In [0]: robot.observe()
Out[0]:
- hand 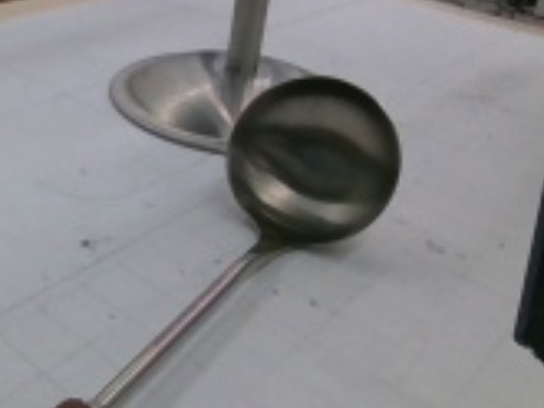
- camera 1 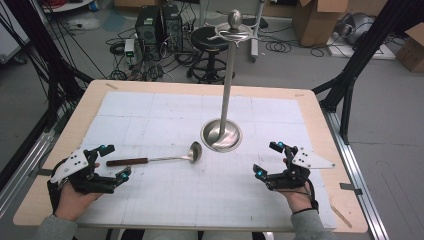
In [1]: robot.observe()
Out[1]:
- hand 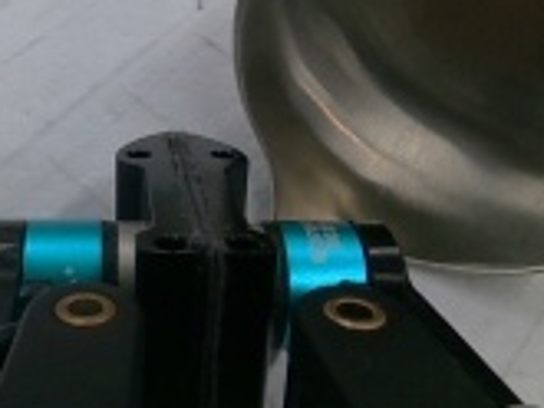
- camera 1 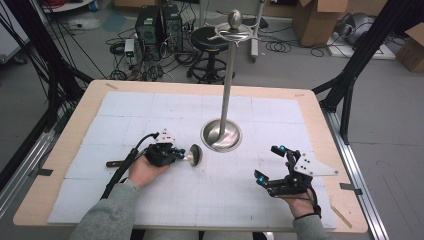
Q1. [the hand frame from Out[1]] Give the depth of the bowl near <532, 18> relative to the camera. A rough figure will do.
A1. About 4 inches.

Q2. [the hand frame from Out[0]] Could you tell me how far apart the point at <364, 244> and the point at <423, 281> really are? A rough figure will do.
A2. About 1 inch.

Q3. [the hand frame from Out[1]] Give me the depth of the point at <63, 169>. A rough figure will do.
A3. About 4 inches.

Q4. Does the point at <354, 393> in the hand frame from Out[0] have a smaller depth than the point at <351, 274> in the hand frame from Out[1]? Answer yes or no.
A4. No.

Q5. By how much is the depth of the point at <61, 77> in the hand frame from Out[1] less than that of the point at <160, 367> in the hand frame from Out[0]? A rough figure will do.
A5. 4 inches.

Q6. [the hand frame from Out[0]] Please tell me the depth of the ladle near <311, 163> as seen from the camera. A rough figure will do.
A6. About 12 inches.

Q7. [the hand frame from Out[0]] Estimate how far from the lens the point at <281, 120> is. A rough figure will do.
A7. About 12 inches.

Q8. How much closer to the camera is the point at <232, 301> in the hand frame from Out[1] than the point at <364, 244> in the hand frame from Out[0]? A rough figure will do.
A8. 9 inches.

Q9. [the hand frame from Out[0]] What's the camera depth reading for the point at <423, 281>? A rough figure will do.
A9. About 12 inches.

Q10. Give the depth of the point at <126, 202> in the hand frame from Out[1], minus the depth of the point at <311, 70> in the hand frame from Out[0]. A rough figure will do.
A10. -16 inches.

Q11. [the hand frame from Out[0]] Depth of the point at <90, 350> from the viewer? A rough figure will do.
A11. About 9 inches.

